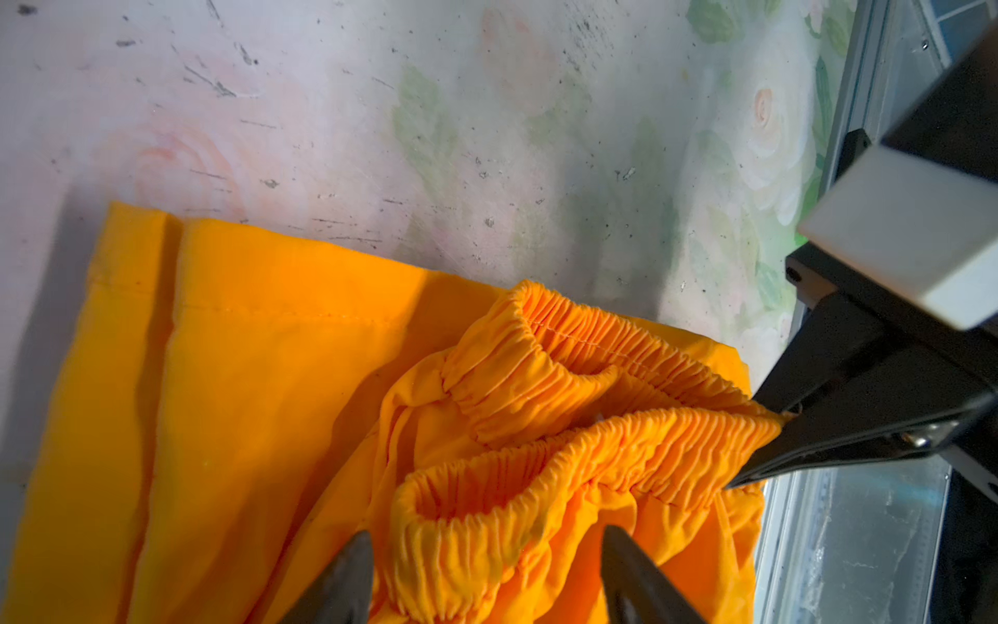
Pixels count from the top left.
Q: in the gripper's own frame, how should the end effector translate to align with the gathered waistband at pixel (594, 449)? Round it.
=> 4 cm right / 0 cm up
Going 5.2 cm along the direction the fingers point: short of the gathered waistband at pixel (594, 449) still?
=> no
